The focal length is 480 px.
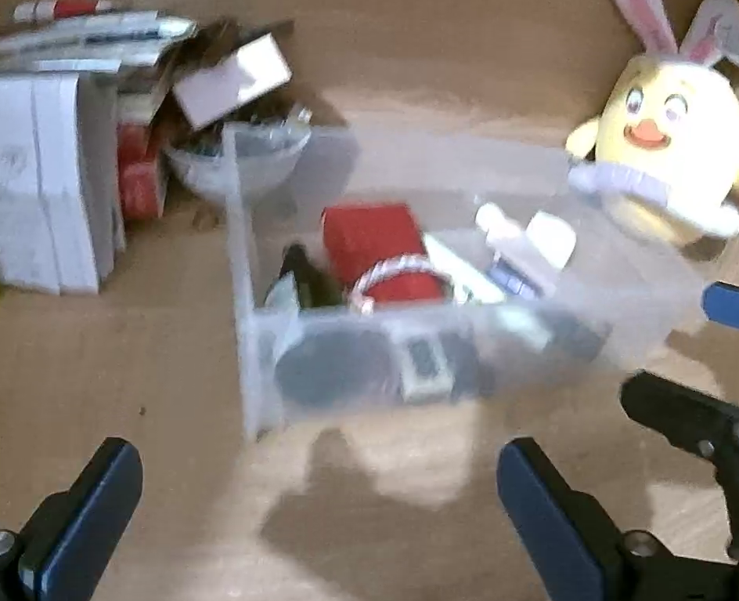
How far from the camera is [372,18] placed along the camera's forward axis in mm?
331

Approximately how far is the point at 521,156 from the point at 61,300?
12.53 inches

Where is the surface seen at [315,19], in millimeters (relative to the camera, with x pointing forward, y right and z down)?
(322, -36, -215)

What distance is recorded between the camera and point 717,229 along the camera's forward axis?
314mm

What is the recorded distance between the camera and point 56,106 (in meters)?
0.173

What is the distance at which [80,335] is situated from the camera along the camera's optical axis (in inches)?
8.83

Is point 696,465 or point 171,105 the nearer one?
point 696,465

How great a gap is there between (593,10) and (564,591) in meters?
0.463

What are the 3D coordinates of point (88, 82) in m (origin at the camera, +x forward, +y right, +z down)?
(0.184, -0.132, -0.106)

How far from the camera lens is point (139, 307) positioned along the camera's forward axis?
24.7 cm

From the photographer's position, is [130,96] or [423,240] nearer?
[130,96]

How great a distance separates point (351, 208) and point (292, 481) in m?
0.167

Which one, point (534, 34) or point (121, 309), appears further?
point (534, 34)

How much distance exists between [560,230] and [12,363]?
0.361 m

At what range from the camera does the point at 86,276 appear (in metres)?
0.239

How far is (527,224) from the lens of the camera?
1.210ft

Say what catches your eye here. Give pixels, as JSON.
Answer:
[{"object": "clear plastic bin", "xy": [258, 371]}]

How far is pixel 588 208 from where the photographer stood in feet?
1.051
